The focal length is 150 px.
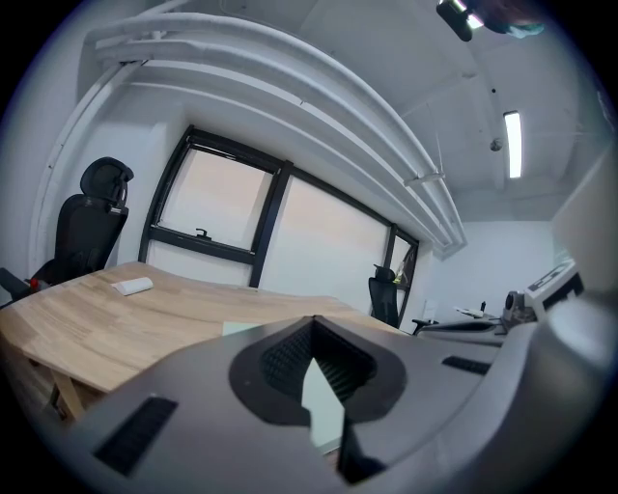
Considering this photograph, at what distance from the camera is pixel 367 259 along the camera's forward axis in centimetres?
166.9

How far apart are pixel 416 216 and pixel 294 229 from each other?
5.193ft

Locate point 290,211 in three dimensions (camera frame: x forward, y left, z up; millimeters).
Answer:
(1224, 160, 297)

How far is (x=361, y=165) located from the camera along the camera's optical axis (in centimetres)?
117.9

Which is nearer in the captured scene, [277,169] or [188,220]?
[188,220]

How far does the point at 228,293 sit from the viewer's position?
609 mm

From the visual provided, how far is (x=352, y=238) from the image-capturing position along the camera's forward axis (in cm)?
154.8

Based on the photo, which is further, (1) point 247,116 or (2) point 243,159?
(2) point 243,159

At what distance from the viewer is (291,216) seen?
4.028 feet

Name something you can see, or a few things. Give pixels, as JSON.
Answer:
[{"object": "sheet", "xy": [323, 406]}]

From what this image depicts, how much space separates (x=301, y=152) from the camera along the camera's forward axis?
1004mm

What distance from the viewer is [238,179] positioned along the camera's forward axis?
3.345 ft

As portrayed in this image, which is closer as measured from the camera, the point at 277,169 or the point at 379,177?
the point at 277,169

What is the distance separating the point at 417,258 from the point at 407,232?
0.556m

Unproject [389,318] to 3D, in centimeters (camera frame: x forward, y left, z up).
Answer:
(118.4, -75.5, -68.0)

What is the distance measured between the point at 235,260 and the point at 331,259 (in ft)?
2.888

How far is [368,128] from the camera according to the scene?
0.811 metres

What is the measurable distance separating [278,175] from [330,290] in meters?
1.190
